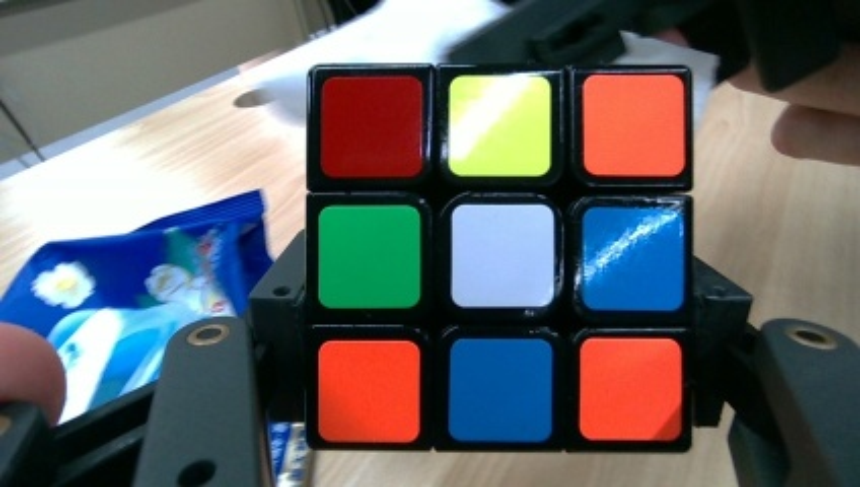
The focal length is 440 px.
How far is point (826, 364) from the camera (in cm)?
6.1
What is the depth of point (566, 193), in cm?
7.1
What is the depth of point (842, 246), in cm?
20.3
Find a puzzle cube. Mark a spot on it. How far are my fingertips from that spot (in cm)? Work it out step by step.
Where the fingertips would meet: pixel (468, 251), depth ≈ 11.2 cm
Puzzle cube: pixel (502, 260), depth ≈ 7.0 cm
Ahead = object depth - fingertip depth = 7.0 - 11.2 = -4.2 cm
Right of the fingertips ≈ 0.2 cm
Down from the fingertips ≈ 0.1 cm
Straight-line distance = √(ahead² + right² + down²) = √((-4.2)² + 0.2² + 0.1²) = 4.2 cm
